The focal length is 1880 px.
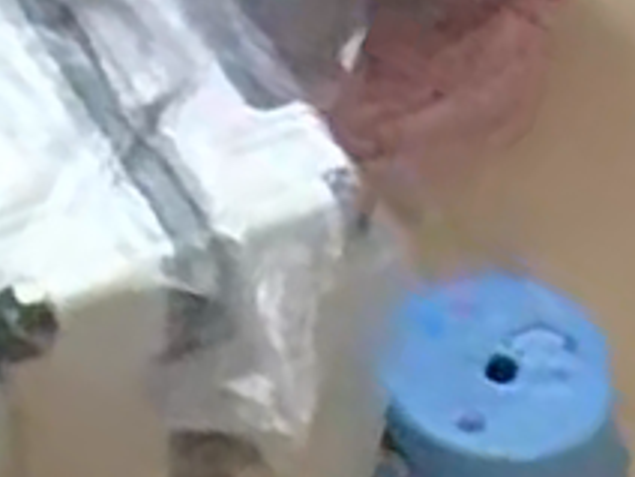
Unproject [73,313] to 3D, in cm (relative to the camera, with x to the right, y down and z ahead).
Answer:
(-16.1, 4.9, 126.3)

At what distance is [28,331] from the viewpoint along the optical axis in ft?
4.049

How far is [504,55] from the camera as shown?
2168 millimetres

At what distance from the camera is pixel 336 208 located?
4.283 feet

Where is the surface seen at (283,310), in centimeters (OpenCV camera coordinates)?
(-2.2, 4.7, 124.8)

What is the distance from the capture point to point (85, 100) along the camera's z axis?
1357 mm

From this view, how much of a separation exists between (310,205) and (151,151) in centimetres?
11.6

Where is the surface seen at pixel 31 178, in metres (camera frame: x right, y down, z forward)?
(-0.198, -0.042, 1.320)

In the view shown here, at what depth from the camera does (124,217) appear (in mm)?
1287

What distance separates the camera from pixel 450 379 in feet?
5.771

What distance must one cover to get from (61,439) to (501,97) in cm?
100.8

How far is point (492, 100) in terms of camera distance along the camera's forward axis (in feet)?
7.263

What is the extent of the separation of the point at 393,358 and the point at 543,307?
162 mm

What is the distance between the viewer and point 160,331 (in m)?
1.291

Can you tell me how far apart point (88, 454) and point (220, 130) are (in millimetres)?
251

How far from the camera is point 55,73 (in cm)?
137.1
